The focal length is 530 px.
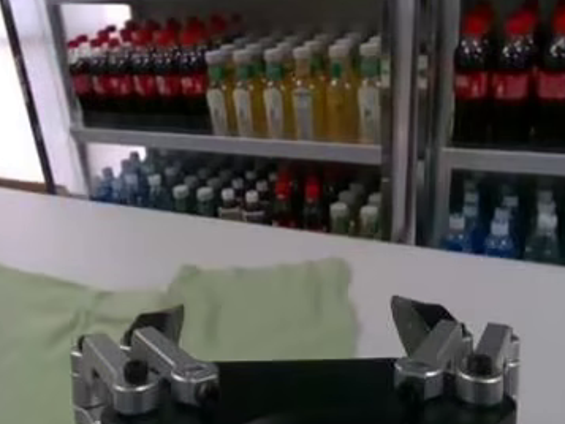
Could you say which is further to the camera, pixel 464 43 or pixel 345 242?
pixel 464 43

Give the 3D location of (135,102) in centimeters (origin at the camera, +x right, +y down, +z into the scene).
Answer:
(-37.2, -27.8, 131.5)

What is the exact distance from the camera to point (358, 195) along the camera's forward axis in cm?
123.4

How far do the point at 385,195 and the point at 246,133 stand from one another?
372 millimetres

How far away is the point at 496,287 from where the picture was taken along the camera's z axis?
469mm

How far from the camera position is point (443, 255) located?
0.527 m

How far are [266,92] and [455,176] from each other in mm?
490

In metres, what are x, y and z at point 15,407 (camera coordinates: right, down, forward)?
(-0.194, 0.142, 0.380)

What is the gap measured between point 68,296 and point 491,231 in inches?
32.24

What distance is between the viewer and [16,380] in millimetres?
408

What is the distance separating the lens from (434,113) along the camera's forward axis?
3.379 ft

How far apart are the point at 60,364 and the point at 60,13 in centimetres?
205.5

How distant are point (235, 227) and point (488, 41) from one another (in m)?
0.618

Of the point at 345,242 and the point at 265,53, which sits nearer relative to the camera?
the point at 345,242

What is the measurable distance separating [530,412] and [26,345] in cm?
39.8

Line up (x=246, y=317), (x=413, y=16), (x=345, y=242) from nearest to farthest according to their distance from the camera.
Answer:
1. (x=246, y=317)
2. (x=345, y=242)
3. (x=413, y=16)

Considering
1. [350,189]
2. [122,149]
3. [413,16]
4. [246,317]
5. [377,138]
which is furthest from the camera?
[122,149]

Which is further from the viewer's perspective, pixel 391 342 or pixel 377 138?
pixel 377 138

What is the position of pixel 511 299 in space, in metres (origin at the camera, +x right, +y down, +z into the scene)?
(0.197, 0.075, 0.453)

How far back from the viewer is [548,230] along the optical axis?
984 mm

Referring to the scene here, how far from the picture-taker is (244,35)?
141.8 cm

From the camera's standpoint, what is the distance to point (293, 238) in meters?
0.587

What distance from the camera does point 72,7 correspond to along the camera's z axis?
6.779 ft
